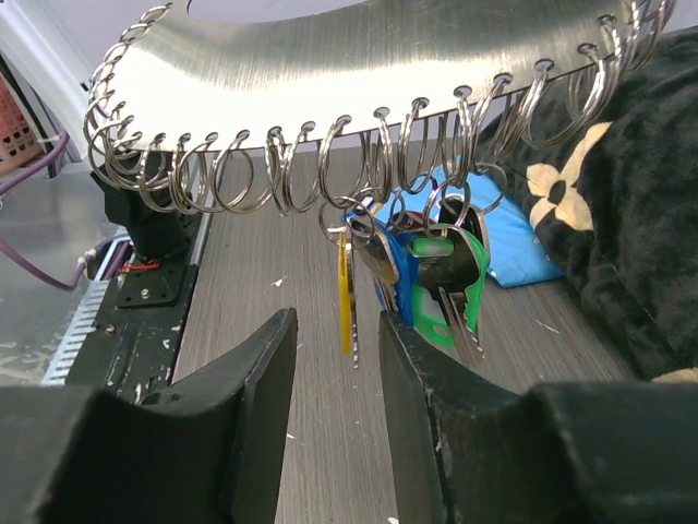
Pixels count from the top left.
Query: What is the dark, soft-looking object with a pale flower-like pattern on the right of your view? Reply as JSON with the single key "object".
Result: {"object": "dark fabric item with a pale flower-like pattern, possibly a cushion"}
Query: Depth of the keys at pixel column 421, row 281 from the viewer? Measure in millimetres. Just the number.
Result: 132
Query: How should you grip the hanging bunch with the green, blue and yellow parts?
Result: Close gently around it, without yanking the rings.
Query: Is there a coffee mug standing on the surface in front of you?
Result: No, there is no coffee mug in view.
